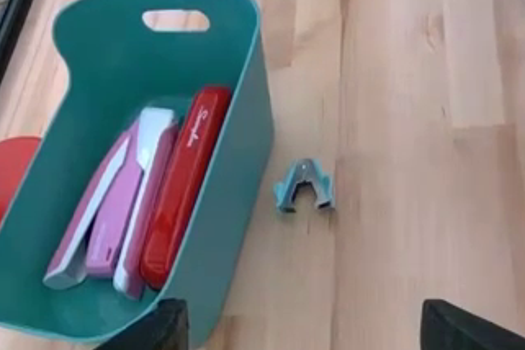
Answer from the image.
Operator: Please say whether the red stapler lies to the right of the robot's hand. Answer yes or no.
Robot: no
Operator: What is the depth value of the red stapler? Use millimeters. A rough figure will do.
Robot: 399 millimeters
